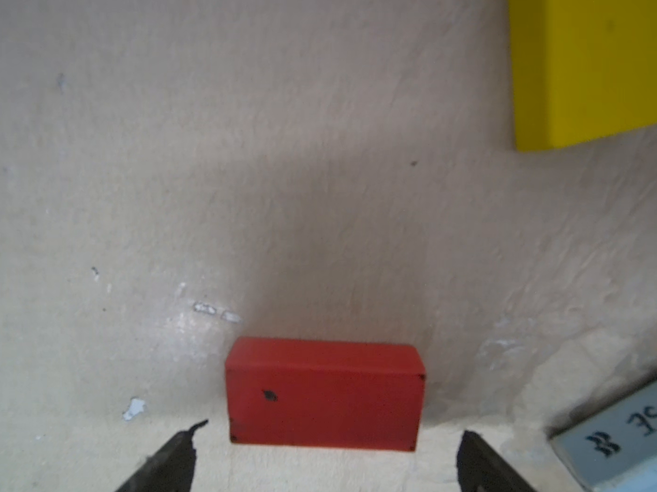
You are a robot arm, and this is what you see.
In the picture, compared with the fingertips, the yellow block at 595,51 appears higher.
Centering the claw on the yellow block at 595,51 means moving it 6.0 centimeters to the right and 9.7 centimeters up.
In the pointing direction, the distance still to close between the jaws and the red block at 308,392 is 0.9 centimeters.
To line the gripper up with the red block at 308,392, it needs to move 0.4 centimeters to the left.
